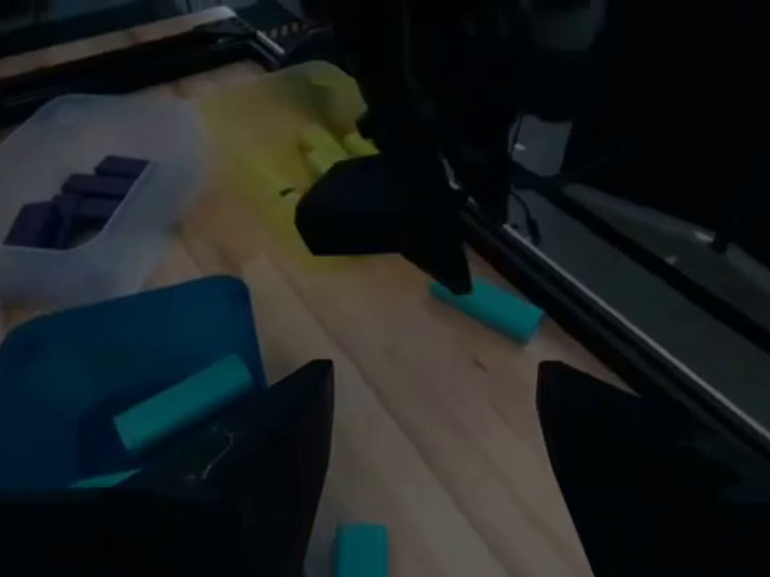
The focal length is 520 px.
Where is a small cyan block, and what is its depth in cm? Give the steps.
Pixel: (361, 548)
Edge pixels: (334, 549), (387, 549)
Size in the image = 387 − 334 = 53 px
Actual size ≈ 2.5 cm
Distance = focal length × actual size ÷ size in the image = 520 × 2.5 ÷ 53 = 24.5 cm
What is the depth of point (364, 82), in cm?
23.6
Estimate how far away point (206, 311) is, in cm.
29.9
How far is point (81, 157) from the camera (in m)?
0.46
